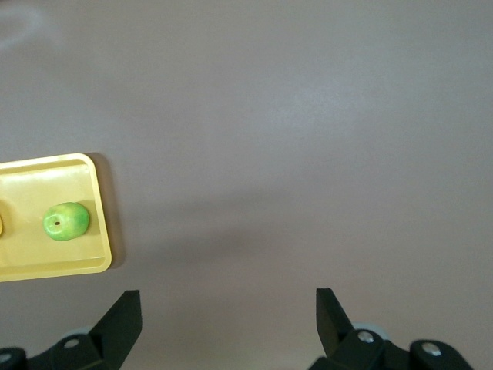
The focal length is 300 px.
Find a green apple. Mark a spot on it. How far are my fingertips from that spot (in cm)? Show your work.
Where the fingertips would meet: at (228, 294), depth ≈ 16.4 cm
Green apple: at (65, 221), depth ≈ 59.0 cm
Forward = object depth − fingertip depth = 59.0 − 16.4 = 42.6 cm
Right of the fingertips ≈ -35.3 cm
Down from the fingertips ≈ 1.1 cm
Distance = √(forward² + right² + down²) = √(42.6² + (-35.3)² + 1.1²) = 55.3 cm
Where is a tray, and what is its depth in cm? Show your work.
Position in the image: (36, 184)
Opposite edges: (45, 157), (56, 275)
Size in pixels = √((56 − 45)² + (275 − 157)²) = 119 px
True size ≈ 25.8 cm
Distance = focal length × true size ÷ size in pixels = 300 × 25.8 ÷ 119 = 65.0 cm
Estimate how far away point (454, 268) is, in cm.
62.3
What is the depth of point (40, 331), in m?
0.716
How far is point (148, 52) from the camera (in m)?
0.607
